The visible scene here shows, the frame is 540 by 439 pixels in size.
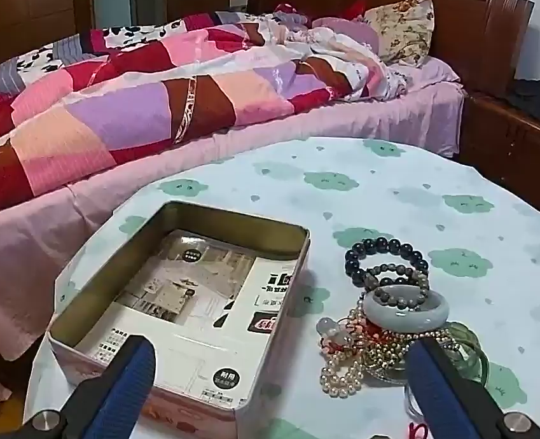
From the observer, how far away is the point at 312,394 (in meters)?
0.260

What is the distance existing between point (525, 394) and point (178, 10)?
3508 millimetres

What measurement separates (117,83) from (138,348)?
3.477ft

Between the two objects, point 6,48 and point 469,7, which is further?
point 6,48

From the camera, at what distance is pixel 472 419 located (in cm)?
6.9

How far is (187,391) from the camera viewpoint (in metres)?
0.252

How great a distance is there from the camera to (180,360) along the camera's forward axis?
276mm

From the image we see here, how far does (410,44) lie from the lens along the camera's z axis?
1502 mm

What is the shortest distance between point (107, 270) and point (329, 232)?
234 millimetres

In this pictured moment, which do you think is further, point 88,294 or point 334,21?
point 334,21

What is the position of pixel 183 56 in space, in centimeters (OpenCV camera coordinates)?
(-28.4, -53.6, 118.6)

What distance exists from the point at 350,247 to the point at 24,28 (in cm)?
318.2

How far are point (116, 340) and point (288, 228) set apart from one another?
181 millimetres

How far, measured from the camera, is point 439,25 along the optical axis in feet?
4.973

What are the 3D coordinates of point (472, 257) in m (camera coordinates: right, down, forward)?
(0.216, 0.040, 0.378)

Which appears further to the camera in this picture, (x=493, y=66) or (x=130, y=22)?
(x=130, y=22)

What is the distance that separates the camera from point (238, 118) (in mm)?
1028

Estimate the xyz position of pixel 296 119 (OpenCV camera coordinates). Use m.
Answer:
(0.076, -0.291, 1.110)

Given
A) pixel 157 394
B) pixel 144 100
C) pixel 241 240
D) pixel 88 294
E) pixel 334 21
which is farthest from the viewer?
pixel 334 21

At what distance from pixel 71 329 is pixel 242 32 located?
1.442 meters

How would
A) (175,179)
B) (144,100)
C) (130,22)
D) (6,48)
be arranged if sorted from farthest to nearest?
(130,22)
(6,48)
(144,100)
(175,179)

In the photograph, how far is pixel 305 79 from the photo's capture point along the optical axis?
121.2 centimetres

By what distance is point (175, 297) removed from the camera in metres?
0.332
